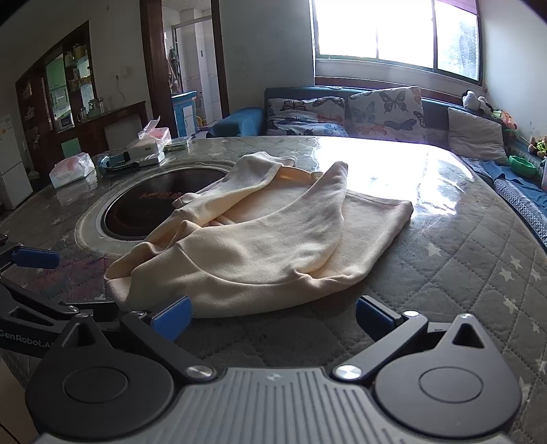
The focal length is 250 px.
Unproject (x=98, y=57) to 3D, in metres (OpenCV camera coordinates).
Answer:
(-1.935, -1.994, 1.762)

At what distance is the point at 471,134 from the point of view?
146.4cm

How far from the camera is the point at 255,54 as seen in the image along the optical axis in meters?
1.735

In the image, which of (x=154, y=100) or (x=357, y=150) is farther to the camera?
(x=154, y=100)

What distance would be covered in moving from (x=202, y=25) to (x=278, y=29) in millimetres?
2768

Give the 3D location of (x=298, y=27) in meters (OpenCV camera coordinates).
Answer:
(0.199, -1.714, 1.539)

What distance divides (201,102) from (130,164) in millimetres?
3969

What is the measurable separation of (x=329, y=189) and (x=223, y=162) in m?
0.261

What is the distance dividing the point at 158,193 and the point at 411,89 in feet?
6.472

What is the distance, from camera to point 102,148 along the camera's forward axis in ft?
6.735

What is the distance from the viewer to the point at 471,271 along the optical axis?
20.5cm

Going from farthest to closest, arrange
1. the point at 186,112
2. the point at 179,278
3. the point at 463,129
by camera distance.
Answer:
1. the point at 186,112
2. the point at 463,129
3. the point at 179,278

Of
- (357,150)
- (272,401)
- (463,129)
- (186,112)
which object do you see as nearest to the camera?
(272,401)

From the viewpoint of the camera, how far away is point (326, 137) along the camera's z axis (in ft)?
1.945

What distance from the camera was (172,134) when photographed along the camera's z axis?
2462mm

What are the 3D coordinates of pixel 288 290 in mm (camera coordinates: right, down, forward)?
(11, 40, 193)

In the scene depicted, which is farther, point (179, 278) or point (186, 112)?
point (186, 112)

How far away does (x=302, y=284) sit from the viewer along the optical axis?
0.624ft

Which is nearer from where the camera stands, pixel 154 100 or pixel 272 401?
pixel 272 401

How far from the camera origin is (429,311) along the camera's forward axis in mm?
176

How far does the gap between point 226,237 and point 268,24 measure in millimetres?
2206

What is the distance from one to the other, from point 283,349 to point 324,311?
0.046 m

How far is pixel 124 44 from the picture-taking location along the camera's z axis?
1.695m
